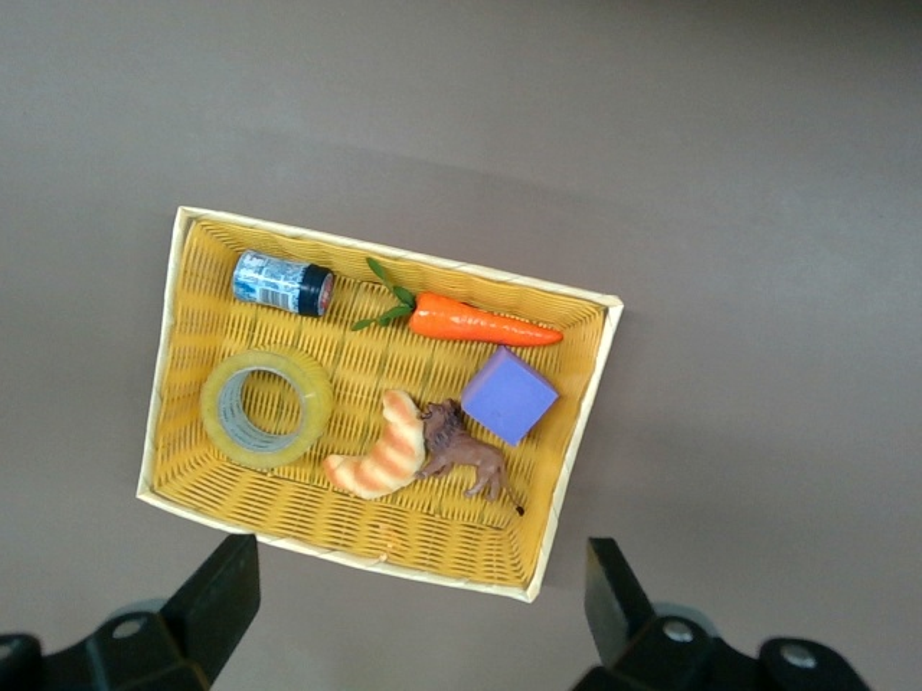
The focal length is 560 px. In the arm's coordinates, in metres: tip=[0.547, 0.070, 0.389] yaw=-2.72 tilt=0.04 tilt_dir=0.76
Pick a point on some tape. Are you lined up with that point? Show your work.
Tape: at (261, 449)
Spot straight below the gripper: (464, 358)
Error right in the picture ≈ -0.190 m
Error up in the picture ≈ -0.079 m
Picture right, in the arm's axes = (cos(yaw), sin(yaw)) = (cos(-2.72), sin(-2.72)) = (-0.912, -0.409)
Picture up, in the arm's axes = (-sin(yaw), cos(yaw)) = (0.409, -0.912)
Move = error right × picture right + error up × picture up = -0.190 × (-0.912, -0.409) + (-0.079) × (0.409, -0.912) = (0.141, 0.150) m
New position = tip + move = (0.547, 0.070) + (0.141, 0.150) = (0.688, 0.220) m
Length of the move = √(0.141² + 0.150²) = 0.206 m
Lined up (within 0.02 m)? 0.206 ≥ 0.02, so no
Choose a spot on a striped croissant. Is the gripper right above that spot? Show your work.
Striped croissant: at (376, 474)
Spot straight below the gripper: (464, 358)
Error right in the picture ≈ -0.085 m
Error up in the picture ≈ -0.108 m
Picture right, in the arm's axes = (cos(yaw), sin(yaw)) = (cos(-2.72), sin(-2.72)) = (-0.912, -0.409)
Picture up, in the arm's axes = (-sin(yaw), cos(yaw)) = (0.409, -0.912)
Move = error right × picture right + error up × picture up = -0.085 × (-0.912, -0.409) + (-0.108) × (0.409, -0.912) = (0.033, 0.133) m
New position = tip + move = (0.547, 0.070) + (0.033, 0.133) = (0.580, 0.203) m
Length of the move = √(0.033² + 0.133²) = 0.137 m
Lined up (within 0.02 m)? 0.137 ≥ 0.02, so no
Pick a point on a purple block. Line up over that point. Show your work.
Purple block: at (507, 396)
Spot straight below the gripper: (464, 358)
Error right in the picture ≈ 0.040 m
Error up in the picture ≈ -0.027 m
Picture right, in the arm's axes = (cos(yaw), sin(yaw)) = (cos(-2.72), sin(-2.72)) = (-0.912, -0.409)
Picture up, in the arm's axes = (-sin(yaw), cos(yaw)) = (0.409, -0.912)
Move = error right × picture right + error up × picture up = 0.040 × (-0.912, -0.409) + (-0.027) × (0.409, -0.912) = (-0.048, 0.008) m
New position = tip + move = (0.547, 0.070) + (-0.048, 0.008) = (0.499, 0.078) m
Length of the move = √((-0.048)² + 0.008²) = 0.049 m
Already lined up (within 0.02 m)? 0.049 ≥ 0.02, so no
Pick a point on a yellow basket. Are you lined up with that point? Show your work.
Yellow basket: at (427, 533)
Spot straight below the gripper: (464, 358)
Error right in the picture ≈ -0.038 m
Error up in the picture ≈ -0.173 m
Picture right, in the arm's axes = (cos(yaw), sin(yaw)) = (cos(-2.72), sin(-2.72)) = (-0.912, -0.409)
Picture up, in the arm's axes = (-sin(yaw), cos(yaw)) = (0.409, -0.912)
Move = error right × picture right + error up × picture up = -0.038 × (-0.912, -0.409) + (-0.173) × (0.409, -0.912) = (-0.036, 0.173) m
New position = tip + move = (0.547, 0.070) + (-0.036, 0.173) = (0.511, 0.243) m
Length of the move = √((-0.036)² + 0.173²) = 0.177 m
Lined up (within 0.02 m)? 0.177 ≥ 0.02, so no
